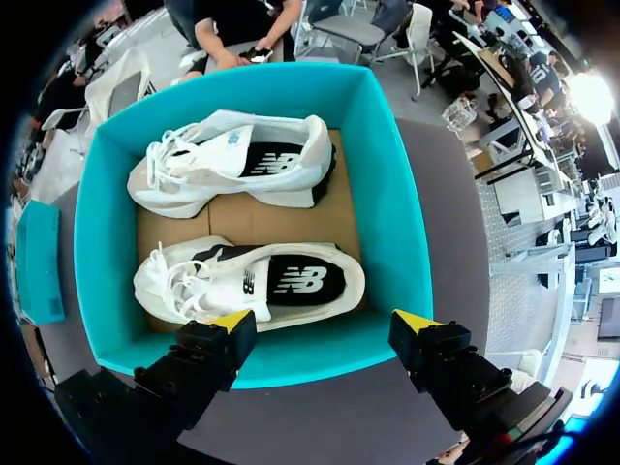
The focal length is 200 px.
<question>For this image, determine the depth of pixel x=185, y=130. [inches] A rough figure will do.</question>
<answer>Approx. 6 in.</answer>
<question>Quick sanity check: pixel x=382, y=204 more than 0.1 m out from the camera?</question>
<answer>Yes.</answer>
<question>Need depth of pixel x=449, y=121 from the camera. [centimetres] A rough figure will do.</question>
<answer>Approx. 136 cm.</answer>
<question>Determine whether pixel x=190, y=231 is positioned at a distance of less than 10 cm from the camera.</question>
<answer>No.</answer>
